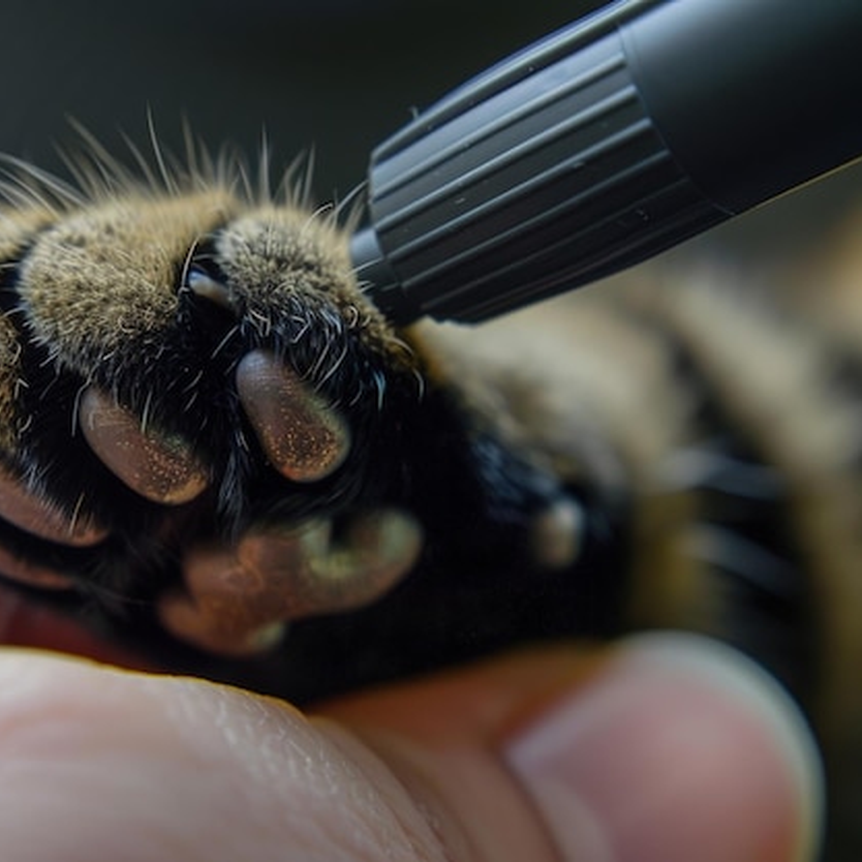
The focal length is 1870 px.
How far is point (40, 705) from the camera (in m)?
0.101
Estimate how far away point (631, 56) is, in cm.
11.4
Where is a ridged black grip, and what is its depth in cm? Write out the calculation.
Pixel: (530, 195)
Endpoints: (364, 240), (662, 141)
Apparent size = √((662 - 364)² + (240 - 141)²) = 314 px
Physical size ≈ 2.0 cm
Distance from the camera = focal length × physical size / apparent size = 1870 × 2.0 / 314 = 11.9 cm
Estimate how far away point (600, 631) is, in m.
0.170
